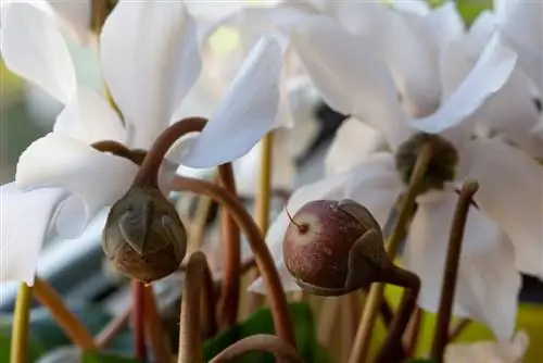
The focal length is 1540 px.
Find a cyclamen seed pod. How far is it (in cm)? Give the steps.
Position in the image: (335, 248)
Endpoints: (285, 237), (389, 260)
Apparent span = √((389 − 285)² + (260 − 237)²) = 107 px
Physical span ≈ 1.0 cm
Distance from the camera = focal length × physical span ÷ apparent span = 1540 × 1.0 ÷ 107 = 14.4 cm
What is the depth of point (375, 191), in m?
0.179
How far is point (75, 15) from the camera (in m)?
0.175
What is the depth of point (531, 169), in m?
0.177
